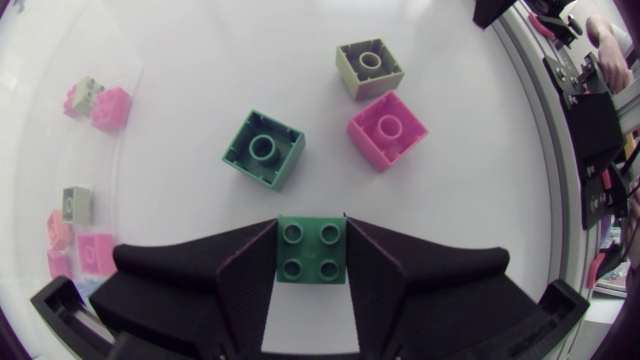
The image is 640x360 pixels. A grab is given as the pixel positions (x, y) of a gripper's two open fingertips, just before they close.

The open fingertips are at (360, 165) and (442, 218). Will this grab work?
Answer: No

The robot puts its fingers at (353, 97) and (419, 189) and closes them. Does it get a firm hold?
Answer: No

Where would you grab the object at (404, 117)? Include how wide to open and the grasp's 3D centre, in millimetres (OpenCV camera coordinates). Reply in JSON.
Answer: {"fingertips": [[341, 176], [421, 112]], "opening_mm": 67, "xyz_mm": [44, -13, 125]}

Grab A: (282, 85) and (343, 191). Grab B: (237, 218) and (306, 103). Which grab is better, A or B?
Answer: B

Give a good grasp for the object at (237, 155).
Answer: [[230, 136], [311, 178]]

